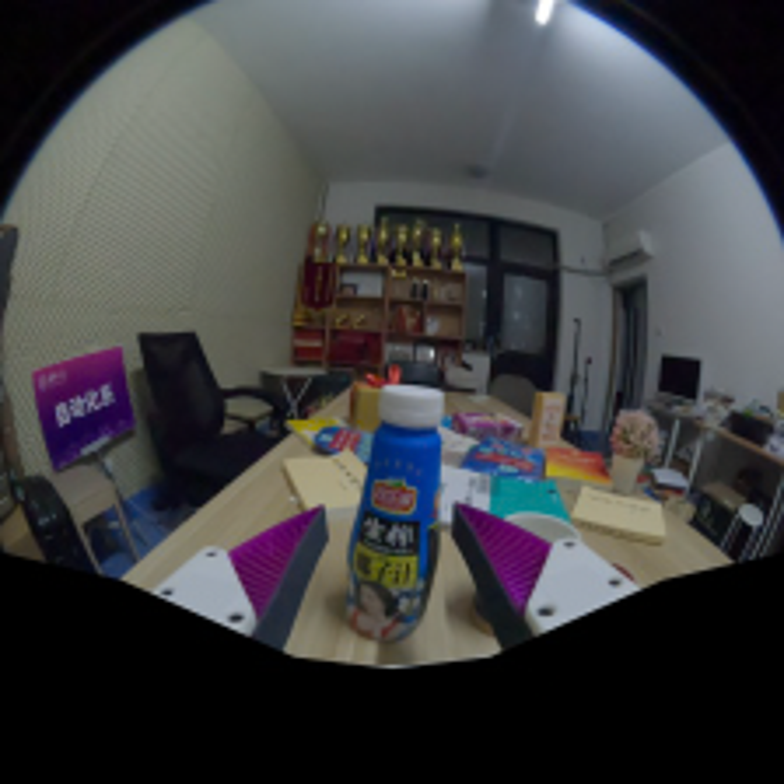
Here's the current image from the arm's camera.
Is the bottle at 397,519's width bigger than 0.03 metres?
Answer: Yes
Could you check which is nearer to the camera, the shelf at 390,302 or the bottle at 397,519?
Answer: The bottle
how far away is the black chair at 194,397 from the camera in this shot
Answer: ~1.26 metres
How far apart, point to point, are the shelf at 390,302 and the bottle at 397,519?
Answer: ~3.11 metres
